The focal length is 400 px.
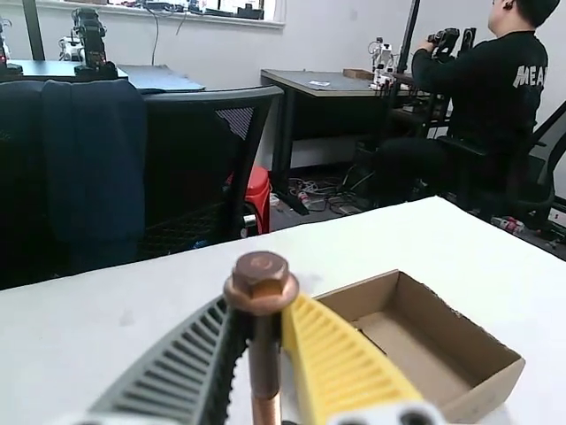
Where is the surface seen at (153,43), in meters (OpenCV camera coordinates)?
(-0.649, -0.845, 1.987)

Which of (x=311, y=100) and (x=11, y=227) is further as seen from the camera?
(x=311, y=100)

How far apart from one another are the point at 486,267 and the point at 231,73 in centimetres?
194.9

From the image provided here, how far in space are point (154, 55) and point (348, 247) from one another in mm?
1817

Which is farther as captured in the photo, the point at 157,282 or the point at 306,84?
the point at 306,84

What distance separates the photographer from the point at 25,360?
0.371m

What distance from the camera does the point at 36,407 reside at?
0.328 m

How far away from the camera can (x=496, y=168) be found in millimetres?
1698

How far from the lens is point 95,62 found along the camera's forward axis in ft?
3.552

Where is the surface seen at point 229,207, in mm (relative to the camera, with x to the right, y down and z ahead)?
(-119, -15, 864)

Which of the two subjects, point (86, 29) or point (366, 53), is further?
point (366, 53)

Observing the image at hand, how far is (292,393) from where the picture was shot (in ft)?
1.147

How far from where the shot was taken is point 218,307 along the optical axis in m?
0.113

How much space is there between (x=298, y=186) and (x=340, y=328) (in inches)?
106.45

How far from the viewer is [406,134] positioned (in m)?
2.270

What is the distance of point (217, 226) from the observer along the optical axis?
0.890m

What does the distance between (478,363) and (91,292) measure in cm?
42.1
